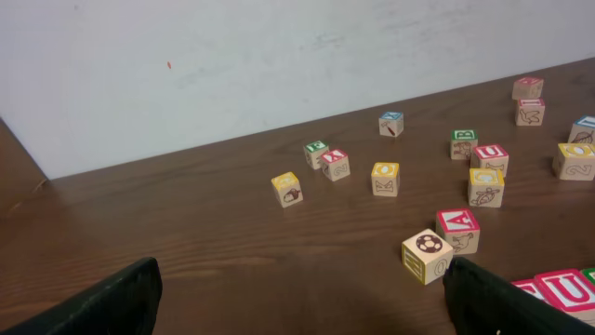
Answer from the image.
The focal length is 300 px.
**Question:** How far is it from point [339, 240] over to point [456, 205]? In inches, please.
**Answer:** approx 5.4 in

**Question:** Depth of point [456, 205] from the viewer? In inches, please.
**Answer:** Depth: 13.1 in.

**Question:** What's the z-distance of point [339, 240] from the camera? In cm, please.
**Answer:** I'd estimate 32.8 cm.

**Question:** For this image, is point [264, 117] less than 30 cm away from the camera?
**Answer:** no

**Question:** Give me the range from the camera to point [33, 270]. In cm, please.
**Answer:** 40.3 cm or so.

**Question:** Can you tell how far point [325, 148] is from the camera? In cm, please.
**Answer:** Approximately 44.9 cm.

